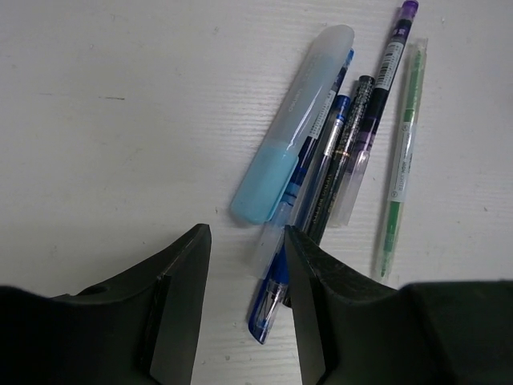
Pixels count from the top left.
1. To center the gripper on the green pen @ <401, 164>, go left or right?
right
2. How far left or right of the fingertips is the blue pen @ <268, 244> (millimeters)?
right by 11
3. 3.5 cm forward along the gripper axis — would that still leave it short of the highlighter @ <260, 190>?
No
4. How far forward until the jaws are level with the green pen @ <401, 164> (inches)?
2.0
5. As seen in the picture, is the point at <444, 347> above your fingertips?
No
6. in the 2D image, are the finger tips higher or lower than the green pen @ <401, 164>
Lower
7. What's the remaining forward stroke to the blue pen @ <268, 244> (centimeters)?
1.0
